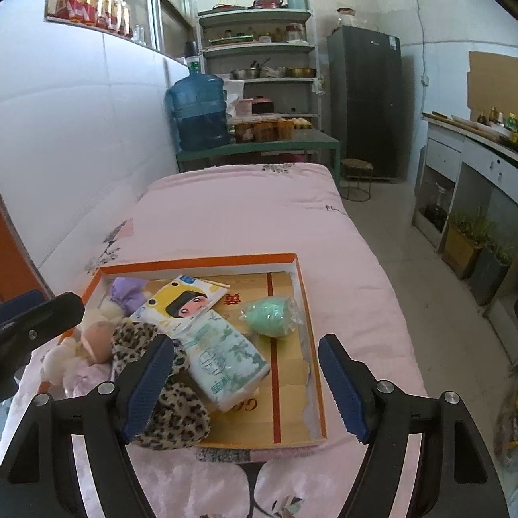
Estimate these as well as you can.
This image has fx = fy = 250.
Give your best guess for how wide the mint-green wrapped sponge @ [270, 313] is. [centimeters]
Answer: 5.4
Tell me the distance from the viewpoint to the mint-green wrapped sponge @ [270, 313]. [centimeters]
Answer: 22.7
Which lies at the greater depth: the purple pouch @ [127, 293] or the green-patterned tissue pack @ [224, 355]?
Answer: purple pouch
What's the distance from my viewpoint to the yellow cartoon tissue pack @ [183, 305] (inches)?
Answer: 10.9
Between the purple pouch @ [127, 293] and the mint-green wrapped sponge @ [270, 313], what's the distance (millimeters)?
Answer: 174
